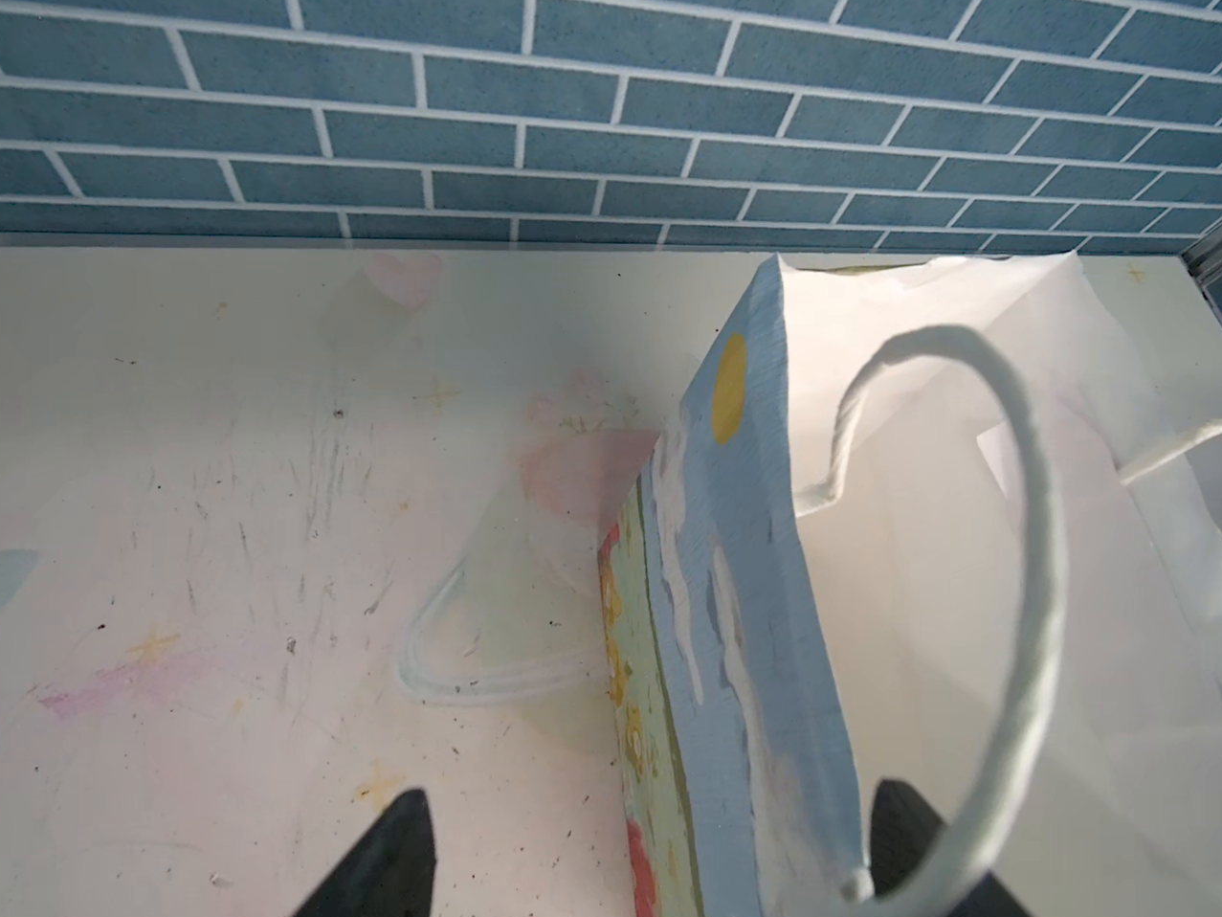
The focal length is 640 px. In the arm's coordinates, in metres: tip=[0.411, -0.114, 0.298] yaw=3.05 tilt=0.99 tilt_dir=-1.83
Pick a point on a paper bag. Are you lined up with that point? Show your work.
Paper bag: pixel (740, 609)
Where the gripper would land, going straight down: (505, 820)
Error right in the picture ≈ 0.042 m
Error up in the picture ≈ 0.045 m
Picture right, in the arm's axes = (cos(yaw), sin(yaw)) = (cos(3.05), sin(3.05)) = (-0.996, 0.091)
Picture up, in the arm's axes = (-sin(yaw), cos(yaw)) = (-0.091, -0.996)
Move = error right × picture right + error up × picture up = 0.042 × (-0.996, 0.091) + 0.045 × (-0.091, -0.996) = (-0.046, -0.041) m
New position = tip + move = (0.411, -0.114) + (-0.046, -0.041) = (0.365, -0.155) m
Distance to move = √((-0.046)² + (-0.041)²) = 0.062 m
Lined up (within 0.02 m)? 0.062 ≥ 0.02, so no
